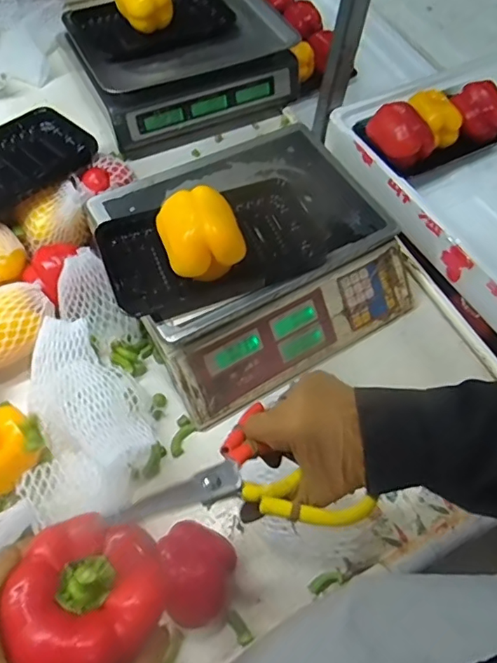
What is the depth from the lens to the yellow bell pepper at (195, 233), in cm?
58.8
